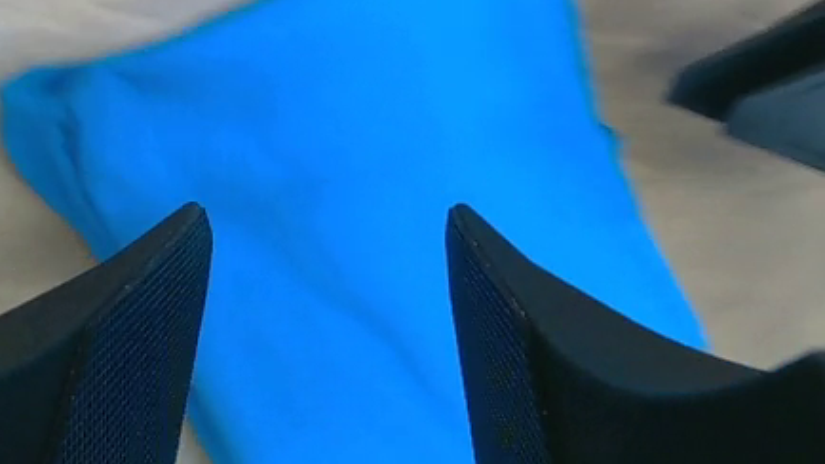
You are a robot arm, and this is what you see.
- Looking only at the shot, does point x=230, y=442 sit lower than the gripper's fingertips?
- Yes.
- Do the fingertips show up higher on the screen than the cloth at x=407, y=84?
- No.
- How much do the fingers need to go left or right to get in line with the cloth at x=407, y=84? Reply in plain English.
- Laterally, the cloth at x=407, y=84 lies away from the gripper tips by 24 millimeters right.
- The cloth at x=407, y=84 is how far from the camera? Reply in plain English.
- In this image, the depth of the cloth at x=407, y=84 is roughly 258 millimeters.
